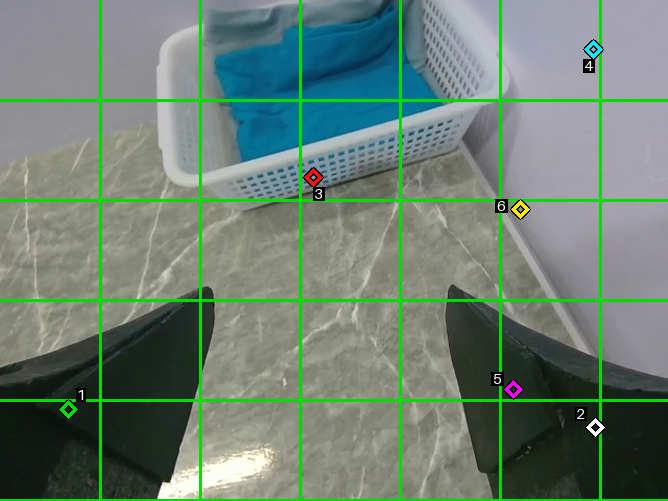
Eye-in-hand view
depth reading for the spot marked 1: 72mm
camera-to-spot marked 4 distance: 296mm
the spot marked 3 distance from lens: 446mm
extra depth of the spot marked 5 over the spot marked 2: 30mm
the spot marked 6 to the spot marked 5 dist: 414mm
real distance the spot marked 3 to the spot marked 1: 389mm
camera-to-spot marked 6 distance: 463mm
